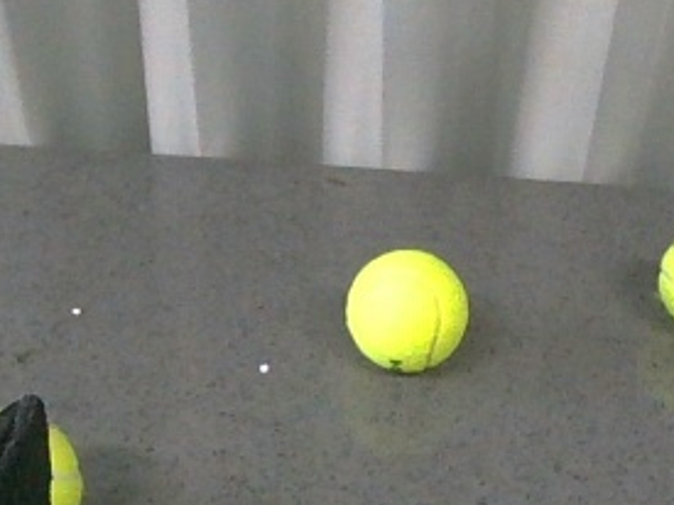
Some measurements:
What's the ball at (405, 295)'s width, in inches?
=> roughly 2.6 in
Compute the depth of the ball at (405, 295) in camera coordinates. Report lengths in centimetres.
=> 52.2 cm.
